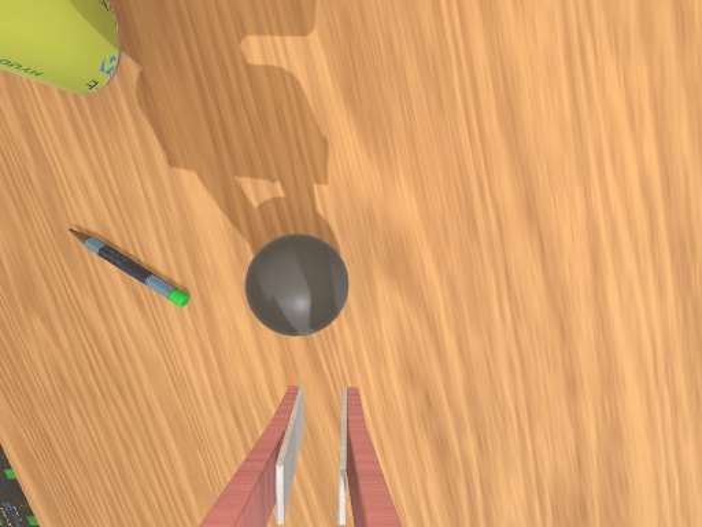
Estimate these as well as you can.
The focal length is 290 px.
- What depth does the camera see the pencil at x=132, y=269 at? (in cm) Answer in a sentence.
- Seen from the camera, the pencil at x=132, y=269 lies at a depth of 20.6 cm.
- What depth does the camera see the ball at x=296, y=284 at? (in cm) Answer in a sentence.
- Seen from the camera, the ball at x=296, y=284 lies at a depth of 13.6 cm.
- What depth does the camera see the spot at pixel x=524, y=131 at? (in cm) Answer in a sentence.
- Seen from the camera, the spot at pixel x=524, y=131 lies at a depth of 15.4 cm.
